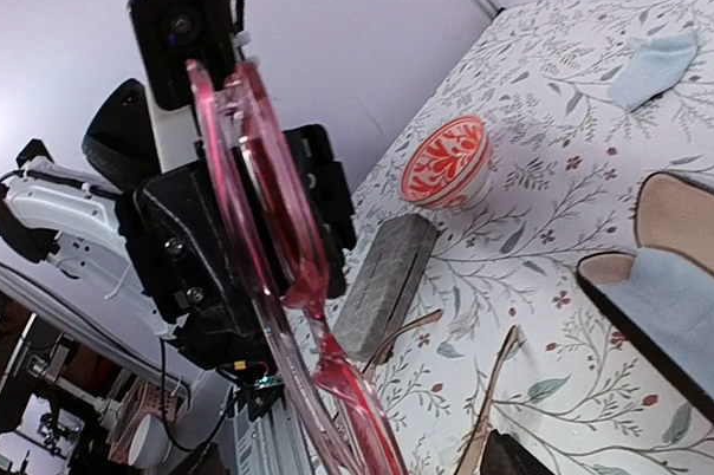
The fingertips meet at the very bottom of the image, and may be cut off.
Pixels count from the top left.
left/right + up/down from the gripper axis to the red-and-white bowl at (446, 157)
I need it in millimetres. right: 109 / up: 1
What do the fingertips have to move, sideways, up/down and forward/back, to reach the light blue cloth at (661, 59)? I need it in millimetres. right: 283 / up: 138 / forward: 246
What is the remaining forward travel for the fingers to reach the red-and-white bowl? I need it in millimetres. 378
